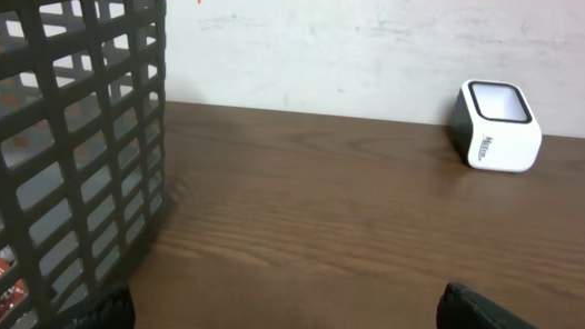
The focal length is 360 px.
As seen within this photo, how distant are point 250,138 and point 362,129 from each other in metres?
0.177

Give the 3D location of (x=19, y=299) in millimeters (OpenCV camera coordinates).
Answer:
(-142, 70, 181)

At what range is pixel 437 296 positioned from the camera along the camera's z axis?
0.306 meters

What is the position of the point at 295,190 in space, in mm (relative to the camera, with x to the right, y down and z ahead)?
(3, 31, 421)

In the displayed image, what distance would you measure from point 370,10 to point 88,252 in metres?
0.478

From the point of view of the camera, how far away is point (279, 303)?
287mm

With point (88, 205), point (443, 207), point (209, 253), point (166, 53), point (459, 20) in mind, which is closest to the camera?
point (88, 205)

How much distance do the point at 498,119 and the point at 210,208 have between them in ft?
1.247

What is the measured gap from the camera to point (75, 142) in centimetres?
18.6

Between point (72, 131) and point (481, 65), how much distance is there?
558 mm

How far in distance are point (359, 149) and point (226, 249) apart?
25.9 centimetres

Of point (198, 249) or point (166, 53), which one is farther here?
point (166, 53)

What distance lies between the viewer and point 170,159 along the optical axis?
0.461 meters

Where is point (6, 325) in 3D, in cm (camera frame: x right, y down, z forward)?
(-13.4, 7.5, 16.2)

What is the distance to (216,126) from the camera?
1.807 feet

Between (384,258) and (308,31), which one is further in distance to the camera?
(308,31)

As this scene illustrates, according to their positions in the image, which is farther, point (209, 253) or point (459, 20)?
point (459, 20)

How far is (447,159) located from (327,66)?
0.228m

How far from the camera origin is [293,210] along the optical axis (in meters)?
0.388

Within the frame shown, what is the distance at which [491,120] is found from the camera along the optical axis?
468 millimetres

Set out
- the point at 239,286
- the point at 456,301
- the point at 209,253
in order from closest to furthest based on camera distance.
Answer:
the point at 456,301 → the point at 239,286 → the point at 209,253

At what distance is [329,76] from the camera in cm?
58.0

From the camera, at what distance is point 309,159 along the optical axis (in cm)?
48.3
